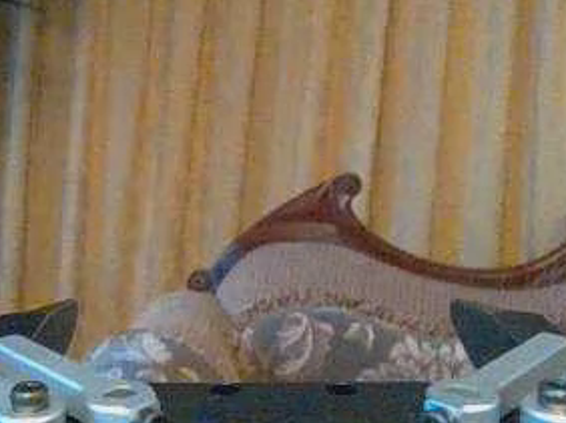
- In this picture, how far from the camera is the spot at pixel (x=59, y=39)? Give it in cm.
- around 236.4 centimeters
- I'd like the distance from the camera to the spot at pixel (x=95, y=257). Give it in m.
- around 2.447 meters
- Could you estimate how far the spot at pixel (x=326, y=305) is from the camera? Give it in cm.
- around 160.0 centimeters
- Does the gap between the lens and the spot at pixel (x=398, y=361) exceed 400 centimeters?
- nope
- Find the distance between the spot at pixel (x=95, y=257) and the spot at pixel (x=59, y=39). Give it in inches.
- around 27.1 inches
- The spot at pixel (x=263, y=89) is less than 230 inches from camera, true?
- yep
